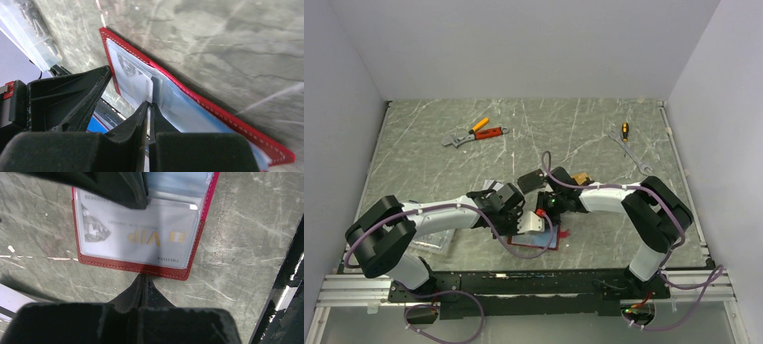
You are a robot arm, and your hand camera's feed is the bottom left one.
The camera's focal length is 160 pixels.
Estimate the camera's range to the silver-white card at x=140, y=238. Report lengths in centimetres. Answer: 12.9
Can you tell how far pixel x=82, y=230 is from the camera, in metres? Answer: 0.128
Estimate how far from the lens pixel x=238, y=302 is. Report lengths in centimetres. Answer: 15.5
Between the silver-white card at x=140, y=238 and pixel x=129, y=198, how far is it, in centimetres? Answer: 4.2
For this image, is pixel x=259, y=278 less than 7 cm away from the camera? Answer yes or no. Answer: no
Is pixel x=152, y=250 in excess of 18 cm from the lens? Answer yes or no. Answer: no
